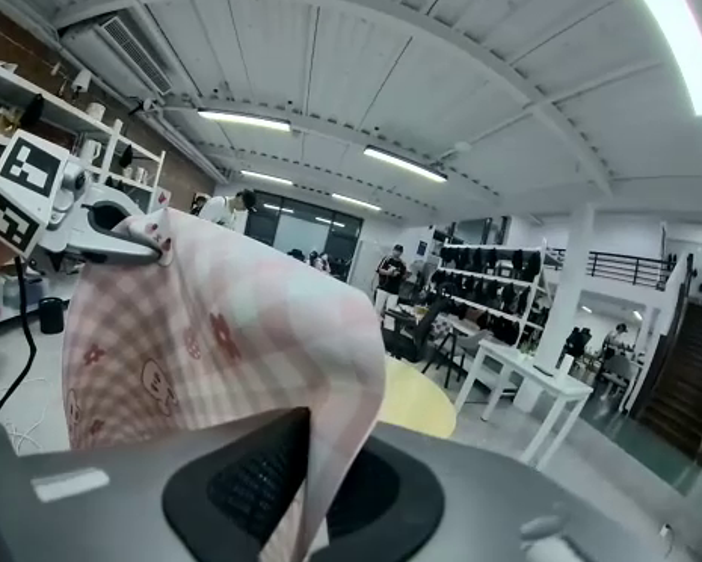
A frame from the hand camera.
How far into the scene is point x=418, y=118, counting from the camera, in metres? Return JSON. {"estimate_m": 2.27}
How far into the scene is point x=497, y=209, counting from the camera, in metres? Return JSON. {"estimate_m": 3.62}
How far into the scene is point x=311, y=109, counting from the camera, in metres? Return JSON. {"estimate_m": 2.49}
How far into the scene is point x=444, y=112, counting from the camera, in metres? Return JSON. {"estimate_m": 2.04}
